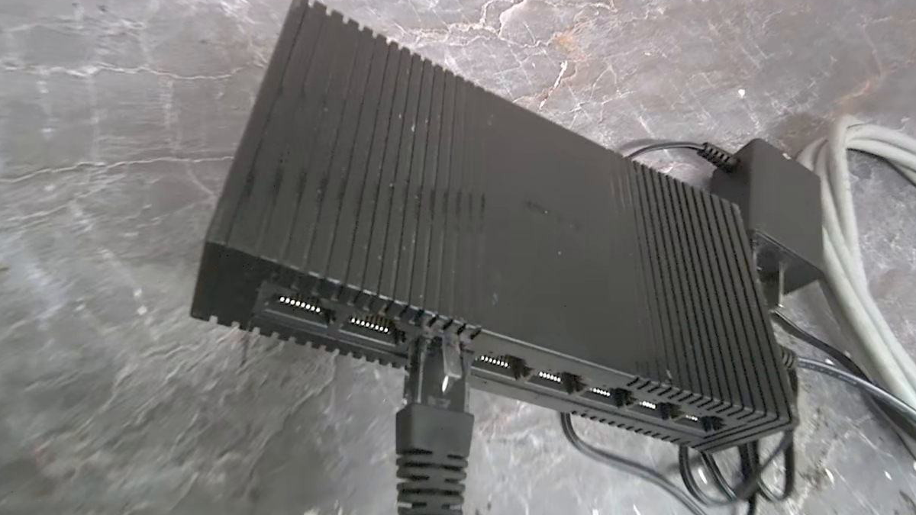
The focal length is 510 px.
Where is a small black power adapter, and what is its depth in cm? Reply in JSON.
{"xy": [777, 209], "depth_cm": 19.3}
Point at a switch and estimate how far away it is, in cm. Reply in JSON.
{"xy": [499, 217], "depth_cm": 11.6}
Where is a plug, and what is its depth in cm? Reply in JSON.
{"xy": [434, 391], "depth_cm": 10.0}
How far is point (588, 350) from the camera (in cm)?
11.1
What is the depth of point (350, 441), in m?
0.135
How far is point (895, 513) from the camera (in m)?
0.188
